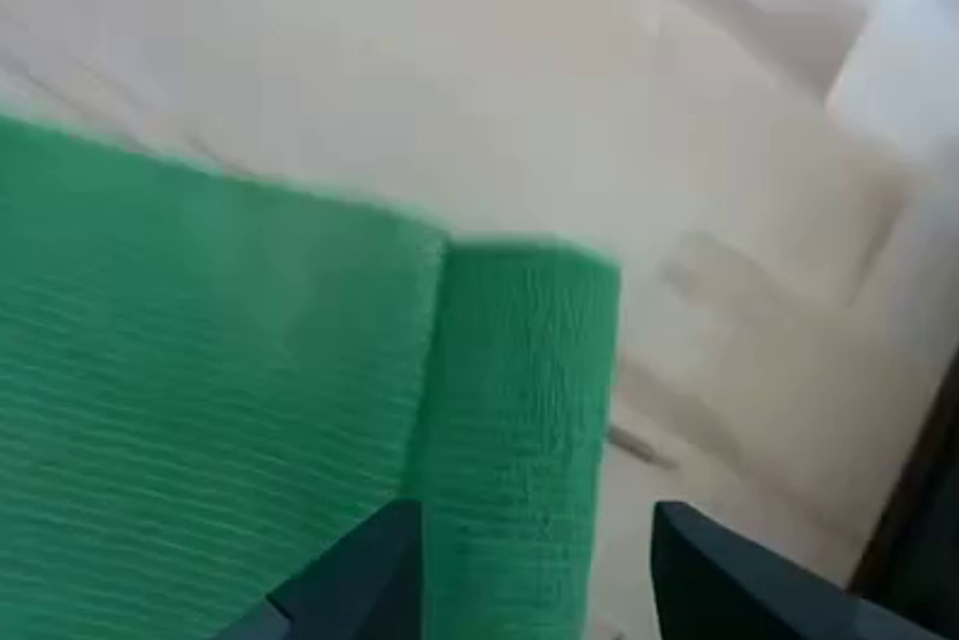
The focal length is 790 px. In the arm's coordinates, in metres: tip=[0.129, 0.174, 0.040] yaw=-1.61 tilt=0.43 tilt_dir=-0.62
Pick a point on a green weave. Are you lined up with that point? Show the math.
Green weave: pixel (76, 367)
Spot straight below the gripper: (494, 505)
Offset right in the image ≈ -0.072 m
Offset up in the image ≈ 0.023 m
Image right, in the arm's axes = (cos(yaw), sin(yaw)) = (cos(-1.61), sin(-1.61)) = (-0.039, -0.999)
Image up, in the arm's axes = (-sin(yaw), cos(yaw)) = (0.999, -0.039)
Move = offset right × image right + offset up × image up = -0.072 × (-0.039, -0.999) + 0.023 × (0.999, -0.039) = (0.026, 0.071) m
Goal = tip + move = (0.129, 0.174) + (0.026, 0.071) = (0.155, 0.245) m
Length of the move = √(0.026² + 0.071²) = 0.076 m
Lined up (within 0.02 m)? 0.076 ≥ 0.02, so no
